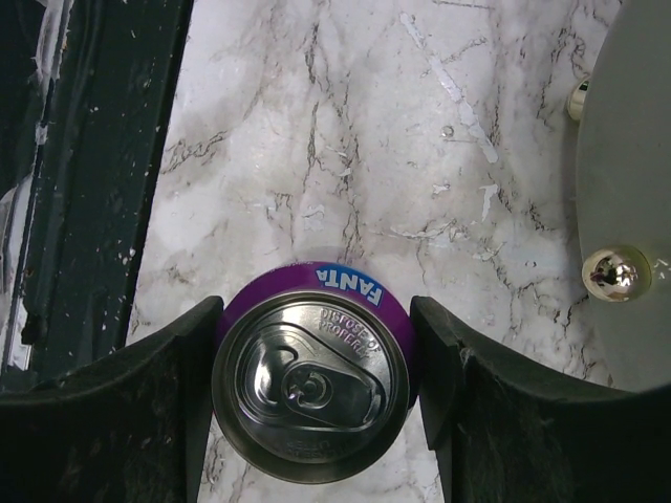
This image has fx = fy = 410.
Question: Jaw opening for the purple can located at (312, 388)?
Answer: approximately 5.5 cm

